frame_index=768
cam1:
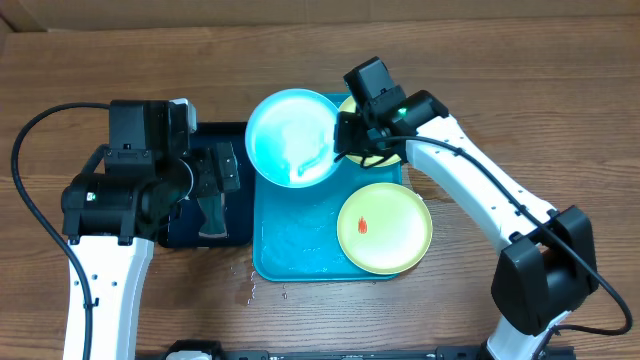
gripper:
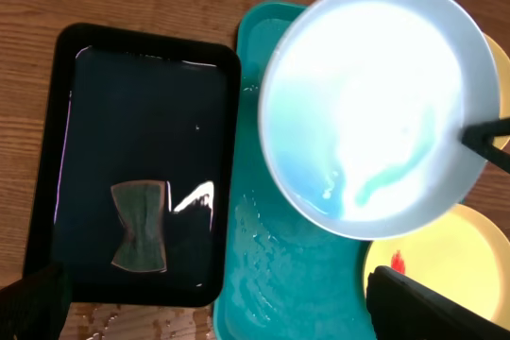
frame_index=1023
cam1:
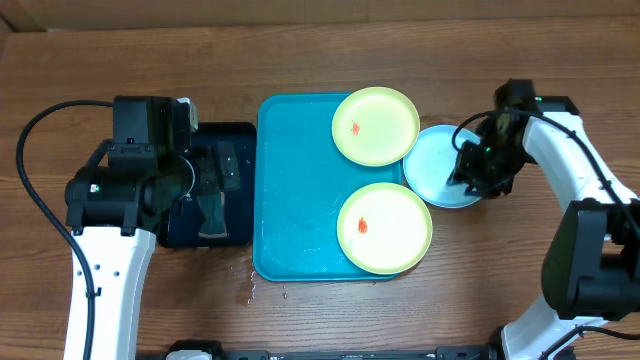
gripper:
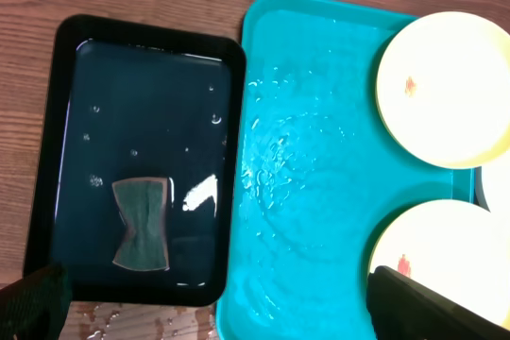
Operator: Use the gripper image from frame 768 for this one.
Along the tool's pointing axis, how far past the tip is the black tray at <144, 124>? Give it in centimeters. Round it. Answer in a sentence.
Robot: The forward distance from the fingertips along the gripper's pointing direction to the black tray at <144, 124> is 26 centimetres.
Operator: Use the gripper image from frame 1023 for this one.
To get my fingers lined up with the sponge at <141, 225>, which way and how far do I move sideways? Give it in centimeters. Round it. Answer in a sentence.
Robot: The lateral shift required before the jaws line up with the sponge at <141, 225> is 8 centimetres to the left.
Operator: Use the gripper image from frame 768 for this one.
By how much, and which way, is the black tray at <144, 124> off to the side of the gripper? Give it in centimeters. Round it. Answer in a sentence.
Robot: The left/right displacement of the black tray at <144, 124> relative to the tool tip is 8 centimetres to the left.
